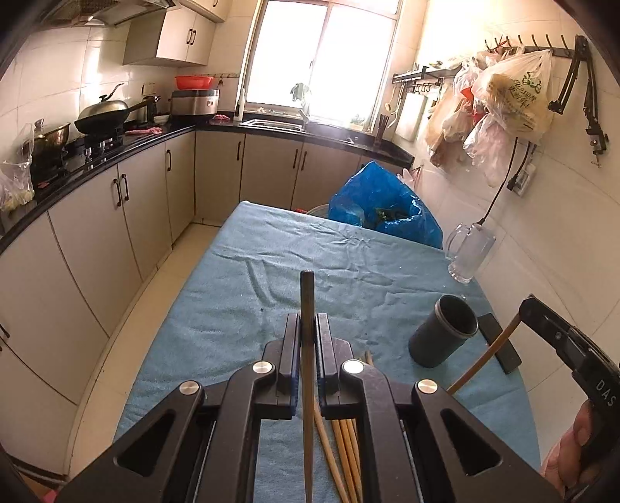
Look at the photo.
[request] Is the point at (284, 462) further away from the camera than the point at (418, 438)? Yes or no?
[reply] yes
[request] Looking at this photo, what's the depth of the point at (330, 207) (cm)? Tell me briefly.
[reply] Close to 78.3cm.
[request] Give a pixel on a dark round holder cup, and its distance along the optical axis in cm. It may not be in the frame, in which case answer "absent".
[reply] (445, 333), 28.5cm
